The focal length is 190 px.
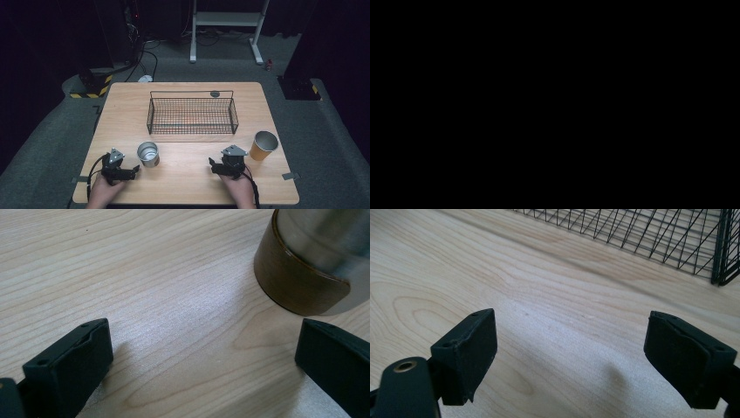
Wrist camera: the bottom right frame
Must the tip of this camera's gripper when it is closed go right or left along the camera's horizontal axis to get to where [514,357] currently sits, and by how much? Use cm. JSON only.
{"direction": "left", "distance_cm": 3.4}

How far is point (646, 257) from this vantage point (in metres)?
0.17

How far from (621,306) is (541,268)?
7.2cm

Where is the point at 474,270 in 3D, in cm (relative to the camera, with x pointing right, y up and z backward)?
(-6.7, 3.6, -15.9)

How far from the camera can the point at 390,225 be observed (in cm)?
19.0

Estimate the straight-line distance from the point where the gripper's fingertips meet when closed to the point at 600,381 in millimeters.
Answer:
39

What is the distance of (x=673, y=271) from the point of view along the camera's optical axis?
6.34 inches

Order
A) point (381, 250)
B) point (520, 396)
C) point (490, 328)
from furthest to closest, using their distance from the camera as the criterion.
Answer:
point (381, 250)
point (520, 396)
point (490, 328)

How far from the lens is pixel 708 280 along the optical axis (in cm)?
15.7

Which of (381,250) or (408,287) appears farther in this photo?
(381,250)

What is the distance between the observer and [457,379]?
6.3cm

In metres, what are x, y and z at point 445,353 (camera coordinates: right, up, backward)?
(-0.035, -0.013, -0.061)

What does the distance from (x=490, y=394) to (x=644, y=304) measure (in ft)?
0.40

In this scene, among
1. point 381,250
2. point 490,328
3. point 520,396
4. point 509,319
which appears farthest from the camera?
point 381,250

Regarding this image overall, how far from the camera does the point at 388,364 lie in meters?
0.12

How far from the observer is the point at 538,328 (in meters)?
0.13

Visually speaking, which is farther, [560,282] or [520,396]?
[560,282]

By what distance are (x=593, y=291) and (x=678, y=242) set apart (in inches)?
3.73

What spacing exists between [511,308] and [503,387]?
2.15 inches

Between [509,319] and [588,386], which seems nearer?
[588,386]

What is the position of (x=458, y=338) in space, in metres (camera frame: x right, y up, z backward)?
(-0.034, -0.009, -0.066)

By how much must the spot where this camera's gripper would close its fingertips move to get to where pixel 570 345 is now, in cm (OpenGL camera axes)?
(0.1, -1.5, -1.3)

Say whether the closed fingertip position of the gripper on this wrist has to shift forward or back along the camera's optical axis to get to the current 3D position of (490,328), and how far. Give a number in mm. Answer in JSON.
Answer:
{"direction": "back", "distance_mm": 25}

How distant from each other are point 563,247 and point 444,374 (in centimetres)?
14.6

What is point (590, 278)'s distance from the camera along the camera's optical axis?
0.511 ft

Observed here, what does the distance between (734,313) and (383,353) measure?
0.24 m

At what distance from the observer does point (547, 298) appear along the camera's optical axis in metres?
0.14
